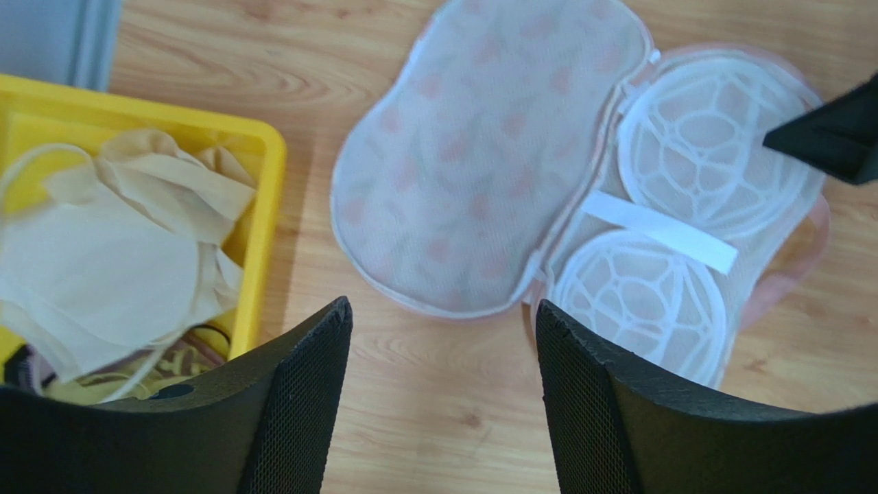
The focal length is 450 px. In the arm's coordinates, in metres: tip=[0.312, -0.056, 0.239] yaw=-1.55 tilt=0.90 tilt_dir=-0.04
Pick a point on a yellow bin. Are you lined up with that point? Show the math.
Yellow bin: pixel (263, 206)
Going straight down, the gripper lands at: (425, 278)
Gap right in the picture ≈ -0.115 m
Gap up in the picture ≈ 0.051 m
Picture right, in the arm's axes = (cos(yaw), sin(yaw)) = (cos(-1.55), sin(-1.55)) = (0.021, -1.000)
Picture up, in the arm's axes = (-sin(yaw), cos(yaw)) = (1.000, 0.021)
Move = gap right * picture right + gap up * picture up = -0.115 * (0.021, -1.000) + 0.051 * (1.000, 0.021) = (0.049, 0.116) m
New position = tip + move = (0.312, -0.056) + (0.049, 0.116) = (0.361, 0.060) m
Length of the move = sqrt(0.049^2 + 0.116^2) = 0.126 m
Lined up (within 0.02 m)? 0.126 >= 0.02, so no
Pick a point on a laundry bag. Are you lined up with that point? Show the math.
Laundry bag: pixel (485, 175)
Going straight down, the gripper lands at: (425, 278)
Gap right in the picture ≈ 0.051 m
Gap up in the picture ≈ 0.088 m
Picture right, in the arm's axes = (cos(yaw), sin(yaw)) = (cos(-1.55), sin(-1.55)) = (0.021, -1.000)
Picture up, in the arm's axes = (-sin(yaw), cos(yaw)) = (1.000, 0.021)
Move = gap right * picture right + gap up * picture up = 0.051 * (0.021, -1.000) + 0.088 * (1.000, 0.021) = (0.089, -0.049) m
New position = tip + move = (0.312, -0.056) + (0.089, -0.049) = (0.401, -0.105) m
Length of the move = sqrt(0.089^2 + (-0.049)^2) = 0.102 m
Lined up (within 0.02 m)? 0.102 >= 0.02, so no
